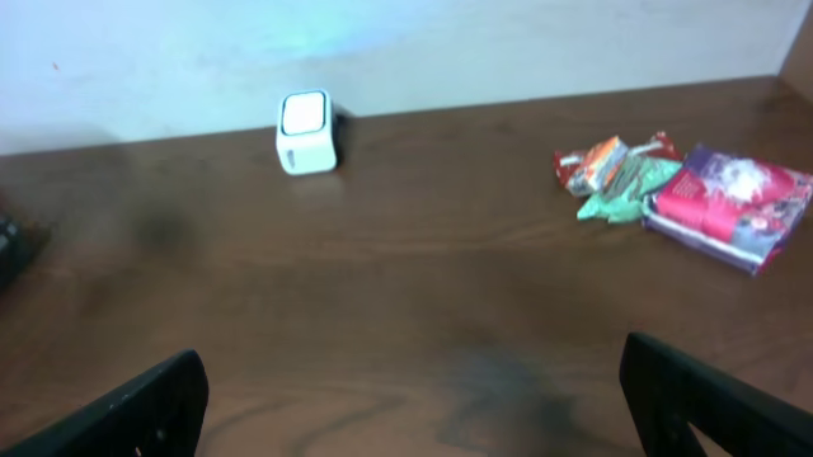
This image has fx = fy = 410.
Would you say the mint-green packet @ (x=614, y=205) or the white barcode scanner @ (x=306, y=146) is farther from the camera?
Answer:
the white barcode scanner
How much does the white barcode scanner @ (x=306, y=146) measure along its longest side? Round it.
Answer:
14 cm
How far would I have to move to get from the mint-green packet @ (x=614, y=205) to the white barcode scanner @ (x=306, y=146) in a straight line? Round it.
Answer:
43 cm
